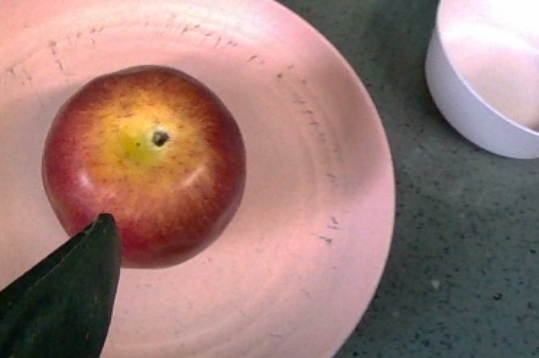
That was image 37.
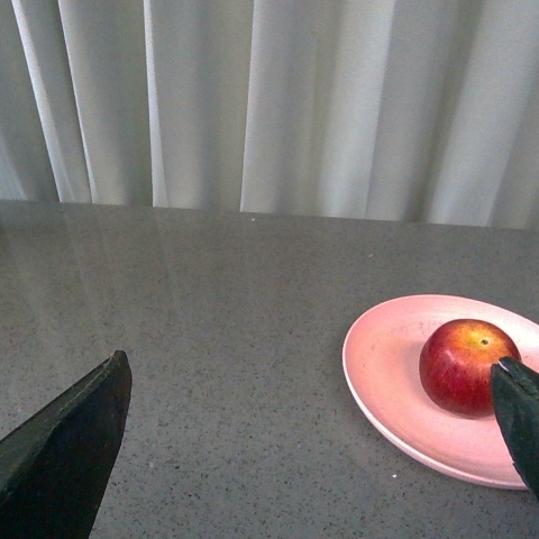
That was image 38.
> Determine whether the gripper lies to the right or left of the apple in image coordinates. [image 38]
Left.
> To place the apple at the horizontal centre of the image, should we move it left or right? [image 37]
Right.
